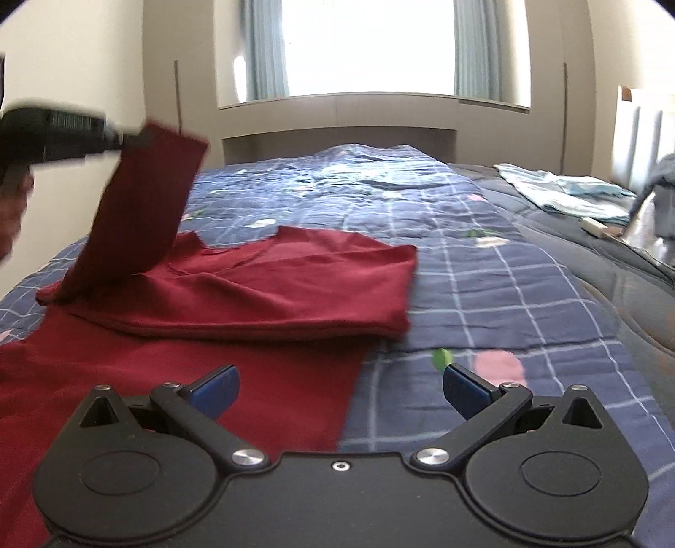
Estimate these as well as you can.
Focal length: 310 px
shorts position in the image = no shorts in view
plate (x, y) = plate not visible
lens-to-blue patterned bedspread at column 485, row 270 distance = 1 foot
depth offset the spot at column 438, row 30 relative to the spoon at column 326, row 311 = no spoon in view
